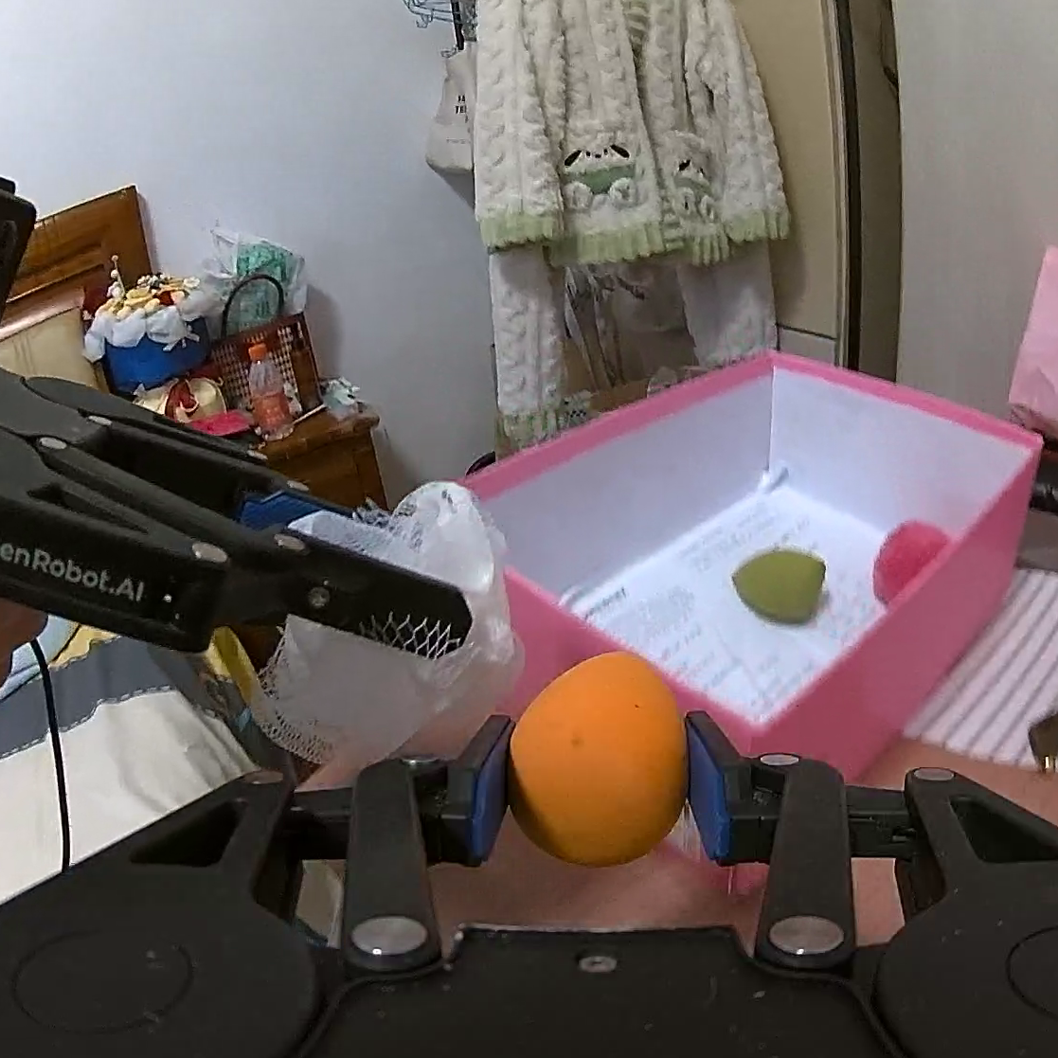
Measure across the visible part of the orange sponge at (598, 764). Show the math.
Actual span ≈ 4.0 cm
Opposite edges: (598, 655), (598, 867)
Span in pixels = 867 - 655 = 212 px
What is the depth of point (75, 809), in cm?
56.6
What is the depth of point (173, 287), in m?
1.030
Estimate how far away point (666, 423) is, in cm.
41.7
